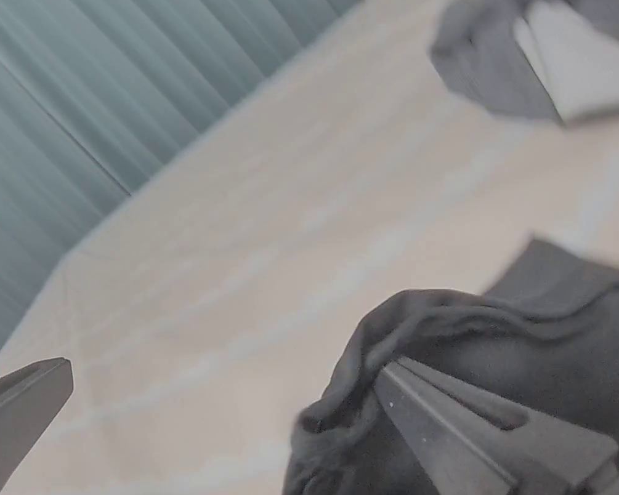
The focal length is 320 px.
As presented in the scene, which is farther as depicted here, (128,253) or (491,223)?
(128,253)

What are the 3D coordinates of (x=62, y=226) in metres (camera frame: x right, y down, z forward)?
(-1.209, -0.072, 1.267)

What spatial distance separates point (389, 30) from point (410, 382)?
0.572m

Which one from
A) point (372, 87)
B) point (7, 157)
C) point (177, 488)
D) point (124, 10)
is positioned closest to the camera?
point (177, 488)

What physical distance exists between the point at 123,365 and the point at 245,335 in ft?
0.498

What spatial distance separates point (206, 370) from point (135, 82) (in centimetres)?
128.7

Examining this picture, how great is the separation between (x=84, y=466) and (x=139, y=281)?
0.863 feet

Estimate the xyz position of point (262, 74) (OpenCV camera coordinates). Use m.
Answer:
(-0.161, -0.705, 1.187)

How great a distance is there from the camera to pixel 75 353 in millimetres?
350

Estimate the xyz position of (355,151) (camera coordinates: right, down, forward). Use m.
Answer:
(0.045, -0.086, 0.294)

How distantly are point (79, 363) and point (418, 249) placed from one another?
395 millimetres

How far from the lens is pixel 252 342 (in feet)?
0.673

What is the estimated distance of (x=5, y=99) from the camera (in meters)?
0.882

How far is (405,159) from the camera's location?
0.792 ft

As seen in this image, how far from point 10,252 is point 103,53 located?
124.1 cm

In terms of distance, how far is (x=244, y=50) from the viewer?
111.9 cm

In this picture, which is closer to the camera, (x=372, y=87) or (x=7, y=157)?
(x=372, y=87)

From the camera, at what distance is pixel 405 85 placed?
31.6 centimetres

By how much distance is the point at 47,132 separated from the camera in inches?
40.36

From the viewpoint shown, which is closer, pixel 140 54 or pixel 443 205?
pixel 443 205

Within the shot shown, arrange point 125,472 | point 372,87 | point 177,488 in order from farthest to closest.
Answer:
point 372,87, point 125,472, point 177,488

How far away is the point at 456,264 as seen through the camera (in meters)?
0.163

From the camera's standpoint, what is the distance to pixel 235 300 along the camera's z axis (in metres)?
0.247
